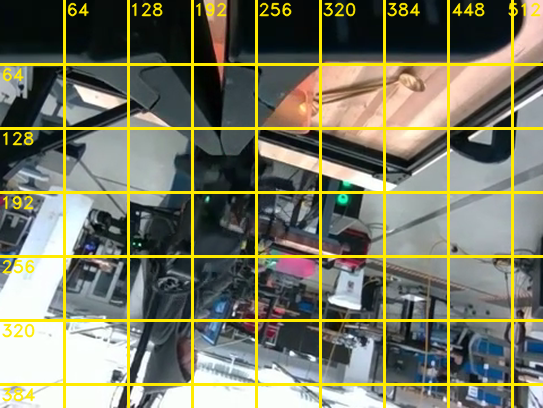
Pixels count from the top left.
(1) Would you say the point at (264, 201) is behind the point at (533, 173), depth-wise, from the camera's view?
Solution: No.
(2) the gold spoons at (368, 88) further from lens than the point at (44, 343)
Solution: No.
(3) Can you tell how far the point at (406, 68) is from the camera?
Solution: 0.52 m.
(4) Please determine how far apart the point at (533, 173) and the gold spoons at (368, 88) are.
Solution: 2.26 m.
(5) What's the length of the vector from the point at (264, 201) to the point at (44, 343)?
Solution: 5.19 m.
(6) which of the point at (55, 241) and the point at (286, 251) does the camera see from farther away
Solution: The point at (55, 241).
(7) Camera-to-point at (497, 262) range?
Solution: 3.83 m.
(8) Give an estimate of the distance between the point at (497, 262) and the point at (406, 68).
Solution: 4.02 m.
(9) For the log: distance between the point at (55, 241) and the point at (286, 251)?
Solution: 4.01 m.
